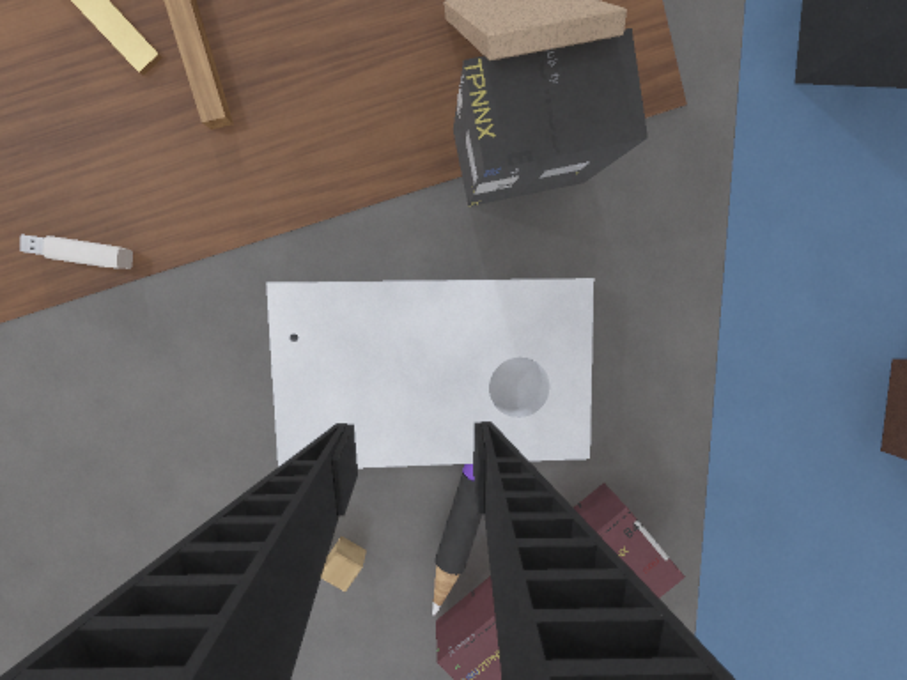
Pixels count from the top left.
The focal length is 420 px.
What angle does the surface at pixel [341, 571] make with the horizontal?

1°

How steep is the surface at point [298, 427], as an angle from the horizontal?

0°

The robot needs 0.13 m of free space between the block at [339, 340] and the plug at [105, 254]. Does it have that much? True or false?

false

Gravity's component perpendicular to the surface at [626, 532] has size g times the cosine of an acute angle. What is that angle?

0°

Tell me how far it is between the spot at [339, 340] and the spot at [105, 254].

0.12 m

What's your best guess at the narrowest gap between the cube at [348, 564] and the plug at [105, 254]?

0.18 m

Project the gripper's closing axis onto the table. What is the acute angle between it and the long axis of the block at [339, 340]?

1°

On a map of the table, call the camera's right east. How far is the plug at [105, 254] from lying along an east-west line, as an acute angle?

9°

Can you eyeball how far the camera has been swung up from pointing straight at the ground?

7°

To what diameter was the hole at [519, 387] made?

0.03 m

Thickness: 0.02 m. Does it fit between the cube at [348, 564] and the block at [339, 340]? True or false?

true

